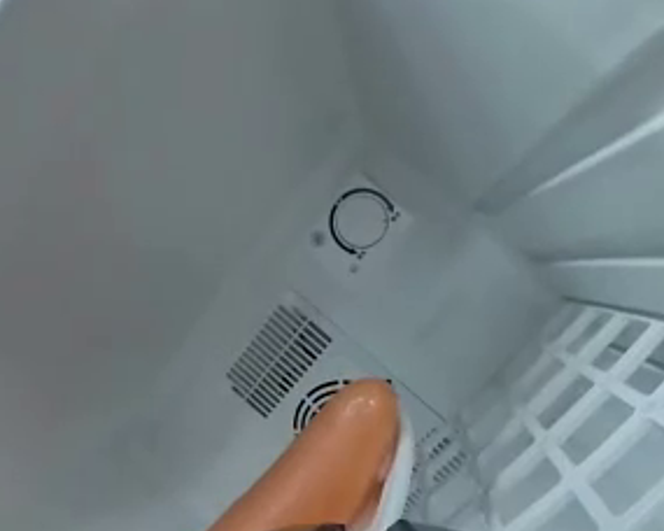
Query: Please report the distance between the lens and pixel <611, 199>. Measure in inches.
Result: 3.6
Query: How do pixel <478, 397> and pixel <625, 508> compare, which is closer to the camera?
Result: pixel <625, 508>
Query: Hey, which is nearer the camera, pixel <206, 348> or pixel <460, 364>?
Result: pixel <460, 364>
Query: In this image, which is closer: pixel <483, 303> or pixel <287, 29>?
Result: pixel <287, 29>
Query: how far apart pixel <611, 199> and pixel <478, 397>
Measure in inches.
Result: 6.8
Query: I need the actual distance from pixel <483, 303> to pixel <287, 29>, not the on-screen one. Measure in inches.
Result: 7.5
